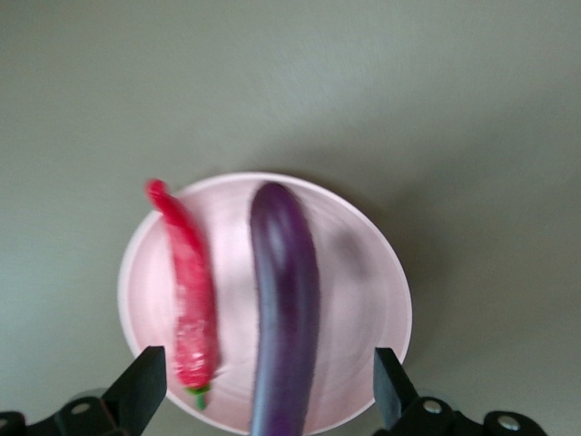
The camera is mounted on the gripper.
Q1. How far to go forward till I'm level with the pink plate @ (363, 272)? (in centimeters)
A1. Around 7.3 centimeters forward.

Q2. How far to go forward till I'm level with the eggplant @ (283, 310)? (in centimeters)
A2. Around 4.4 centimeters forward.

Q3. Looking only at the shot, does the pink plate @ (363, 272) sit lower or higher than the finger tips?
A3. The pink plate @ (363, 272) is higher in the shot.

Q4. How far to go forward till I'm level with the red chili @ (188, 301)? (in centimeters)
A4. Around 7.3 centimeters forward.

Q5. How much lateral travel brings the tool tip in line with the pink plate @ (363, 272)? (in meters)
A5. Probably 0.057 meters right.

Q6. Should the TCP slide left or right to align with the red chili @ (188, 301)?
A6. My answer: left.

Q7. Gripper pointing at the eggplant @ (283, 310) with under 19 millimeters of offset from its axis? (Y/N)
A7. Y

